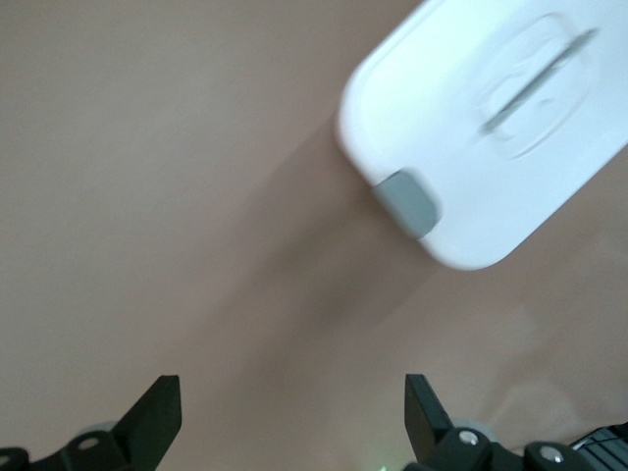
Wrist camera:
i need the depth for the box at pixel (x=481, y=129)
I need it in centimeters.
Approximately 34.1cm
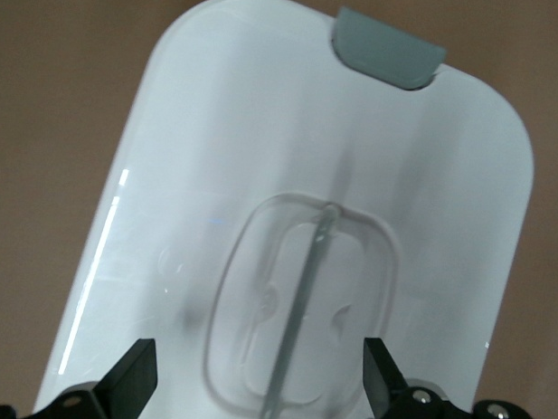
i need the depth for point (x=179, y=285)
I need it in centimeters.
Approximately 20.3cm
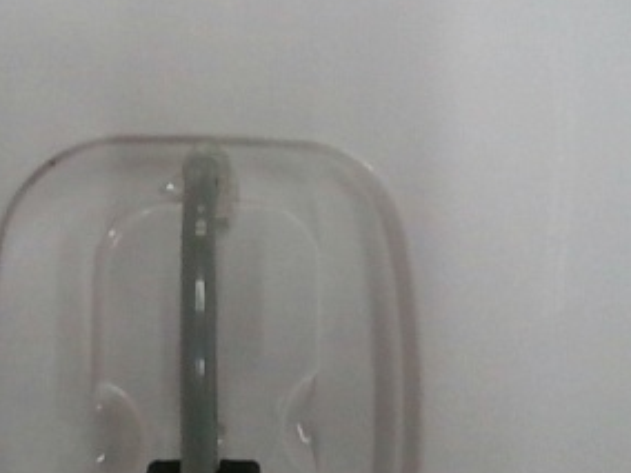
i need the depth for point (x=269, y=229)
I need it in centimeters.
Approximately 21.2cm
